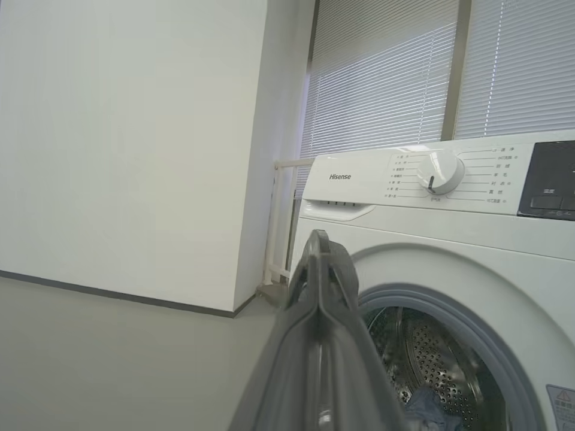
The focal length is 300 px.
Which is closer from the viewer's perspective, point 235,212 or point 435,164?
point 435,164

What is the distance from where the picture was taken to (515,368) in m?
0.271

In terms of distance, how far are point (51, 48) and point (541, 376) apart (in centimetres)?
221.4

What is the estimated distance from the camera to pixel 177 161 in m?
1.598

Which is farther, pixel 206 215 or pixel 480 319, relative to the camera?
pixel 206 215

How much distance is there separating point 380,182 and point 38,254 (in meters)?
1.984

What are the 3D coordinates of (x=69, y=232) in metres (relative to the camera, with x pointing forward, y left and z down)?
(1.664, 1.186, 0.092)

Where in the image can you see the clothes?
[426, 406]

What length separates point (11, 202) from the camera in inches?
64.57

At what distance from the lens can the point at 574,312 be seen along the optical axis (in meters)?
0.224

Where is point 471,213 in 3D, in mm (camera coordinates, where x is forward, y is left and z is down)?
(296, -191, -2)

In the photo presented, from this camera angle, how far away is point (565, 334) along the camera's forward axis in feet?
0.753

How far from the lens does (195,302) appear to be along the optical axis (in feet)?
5.488

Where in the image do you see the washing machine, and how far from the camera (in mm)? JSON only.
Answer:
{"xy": [524, 257], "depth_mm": 256}

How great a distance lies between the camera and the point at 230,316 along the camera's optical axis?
163.2 cm

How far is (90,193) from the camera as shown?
1641 millimetres

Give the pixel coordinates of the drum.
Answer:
(435, 360)

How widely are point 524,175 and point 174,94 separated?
1.617 meters

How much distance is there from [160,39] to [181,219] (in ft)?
3.039
